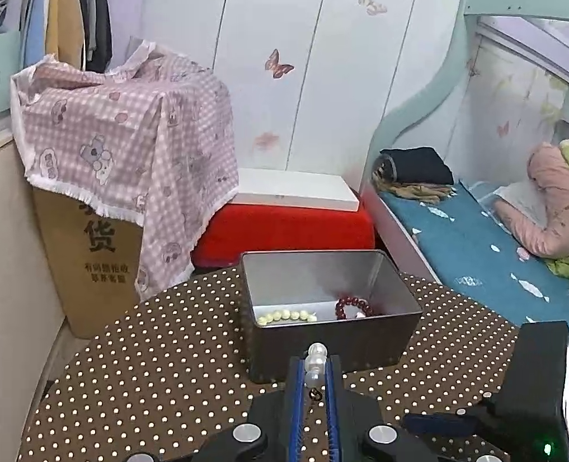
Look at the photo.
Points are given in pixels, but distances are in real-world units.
Operator: The spot at pixel [341, 33] and the spot at pixel [290, 171]: distance?
Robot: 70.3 centimeters
Operator: How far is the spot at pixel [362, 135] from me, looking through this camera?
Robot: 160.9 centimeters
Operator: Quick one: the spot at pixel [420, 286] nearer the lens than the spot at pixel [141, 271]? Answer yes or no.
Robot: yes
Operator: Work out which of the spot at pixel [290, 171] and the spot at pixel [525, 435] is closer to the camera.
Robot: the spot at pixel [525, 435]
Operator: The spot at pixel [341, 33] and the spot at pixel [549, 401]: which one is nearer to the camera?
Robot: the spot at pixel [549, 401]
Operator: what is distance between the spot at pixel [362, 135] and the spot at pixel [141, 271]
Robot: 121.6 centimeters
